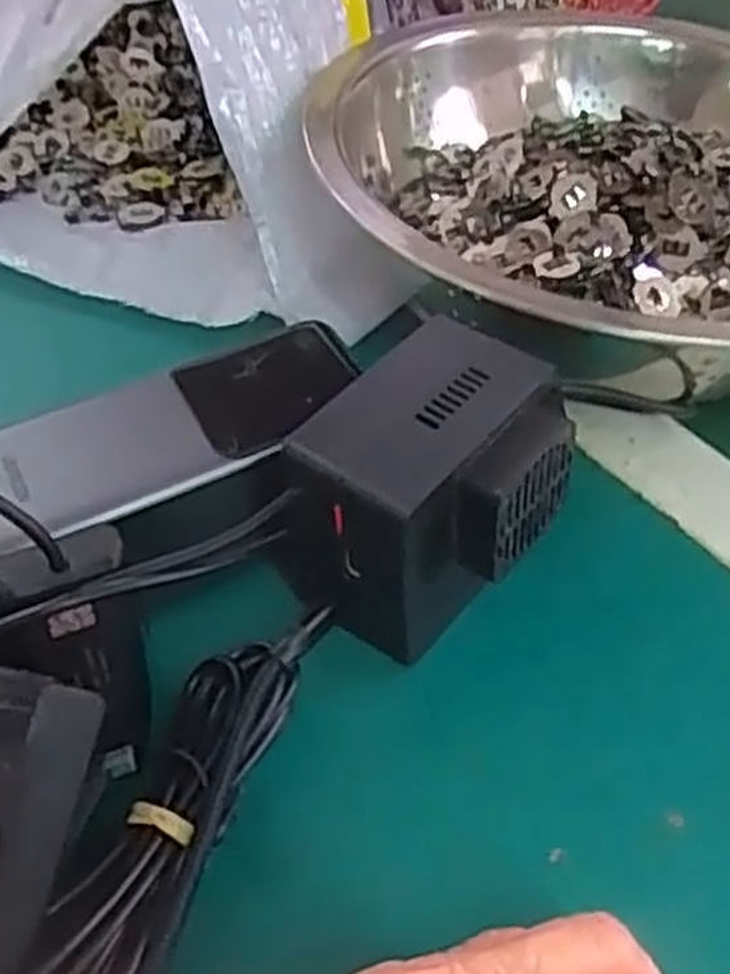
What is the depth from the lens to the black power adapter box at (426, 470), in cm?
30.2
